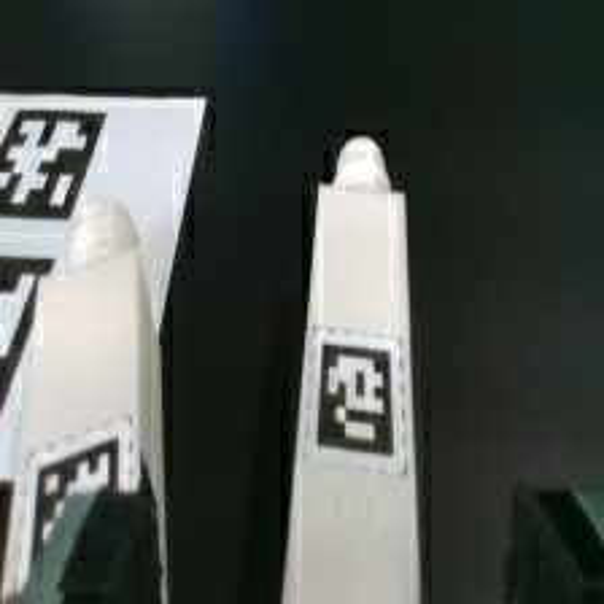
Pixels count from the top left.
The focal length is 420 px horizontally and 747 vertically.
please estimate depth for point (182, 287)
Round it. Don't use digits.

eighteen centimetres

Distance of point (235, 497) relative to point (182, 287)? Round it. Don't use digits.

six centimetres

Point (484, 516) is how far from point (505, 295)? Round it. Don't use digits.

six centimetres

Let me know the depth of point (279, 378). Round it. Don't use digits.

sixteen centimetres

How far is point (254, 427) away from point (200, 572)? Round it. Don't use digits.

three centimetres

